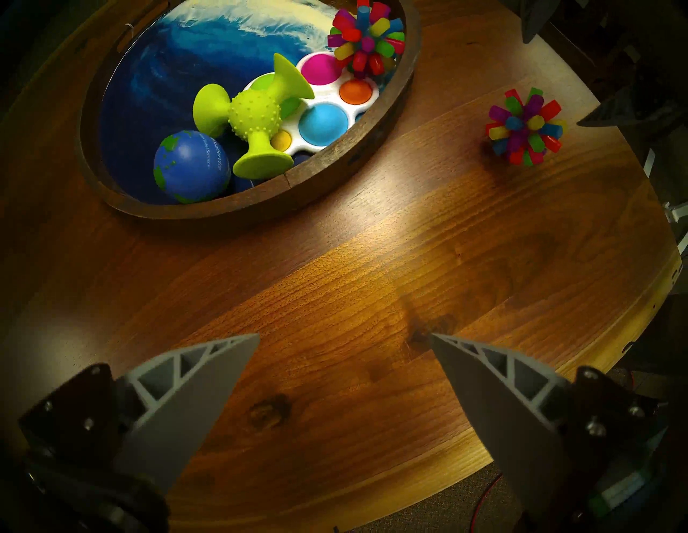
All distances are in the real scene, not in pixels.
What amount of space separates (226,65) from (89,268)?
0.946ft

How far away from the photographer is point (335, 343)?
23.8cm

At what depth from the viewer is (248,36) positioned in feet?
0.887

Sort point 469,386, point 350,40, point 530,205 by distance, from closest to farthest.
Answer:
1. point 469,386
2. point 350,40
3. point 530,205

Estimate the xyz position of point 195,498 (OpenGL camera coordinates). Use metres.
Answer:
(-0.159, -0.247, -0.224)

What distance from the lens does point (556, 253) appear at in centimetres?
23.9

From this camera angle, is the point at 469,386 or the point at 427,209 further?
the point at 427,209

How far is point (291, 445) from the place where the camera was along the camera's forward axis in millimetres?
229

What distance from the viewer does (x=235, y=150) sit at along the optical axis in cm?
25.2

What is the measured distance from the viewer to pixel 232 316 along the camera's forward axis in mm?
245

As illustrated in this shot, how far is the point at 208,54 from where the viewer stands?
0.887 ft

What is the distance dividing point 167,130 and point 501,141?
352mm

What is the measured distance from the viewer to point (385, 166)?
10.10 inches

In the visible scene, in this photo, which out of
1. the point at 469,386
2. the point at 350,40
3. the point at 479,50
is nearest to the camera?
the point at 469,386

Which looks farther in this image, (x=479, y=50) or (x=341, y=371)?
(x=479, y=50)

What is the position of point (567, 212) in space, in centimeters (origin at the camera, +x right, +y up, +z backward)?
(23.7, 5.9, -24.3)

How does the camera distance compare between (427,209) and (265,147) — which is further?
(427,209)

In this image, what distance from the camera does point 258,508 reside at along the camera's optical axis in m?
0.221

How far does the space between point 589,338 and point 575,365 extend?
3.2 centimetres

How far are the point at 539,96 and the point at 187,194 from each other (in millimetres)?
309

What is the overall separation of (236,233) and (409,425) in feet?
0.805

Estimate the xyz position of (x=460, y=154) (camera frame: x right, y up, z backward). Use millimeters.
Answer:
(120, 116, -255)

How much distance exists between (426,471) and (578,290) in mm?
234
